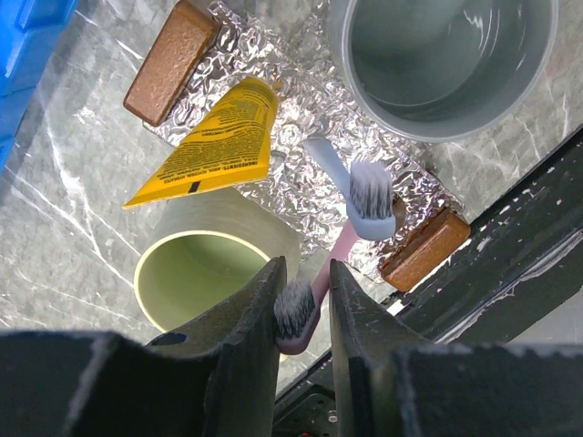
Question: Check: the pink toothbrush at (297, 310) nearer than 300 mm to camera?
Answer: Yes

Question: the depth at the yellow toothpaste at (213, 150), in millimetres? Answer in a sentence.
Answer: The depth is 145 mm.

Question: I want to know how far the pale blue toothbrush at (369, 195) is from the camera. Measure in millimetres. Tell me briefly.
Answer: 92 mm, roughly.

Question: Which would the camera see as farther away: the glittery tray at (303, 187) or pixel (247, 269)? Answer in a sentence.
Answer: Pixel (247, 269), it's more distant.

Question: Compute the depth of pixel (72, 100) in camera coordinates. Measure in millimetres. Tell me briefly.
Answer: Around 276 mm.

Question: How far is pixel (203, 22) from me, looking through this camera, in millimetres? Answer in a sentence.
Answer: The camera is 176 mm from pixel (203, 22).

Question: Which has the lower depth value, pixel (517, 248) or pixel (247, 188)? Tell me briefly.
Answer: Pixel (247, 188), by the look of it.

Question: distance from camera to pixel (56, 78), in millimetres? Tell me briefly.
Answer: Close to 270 mm.

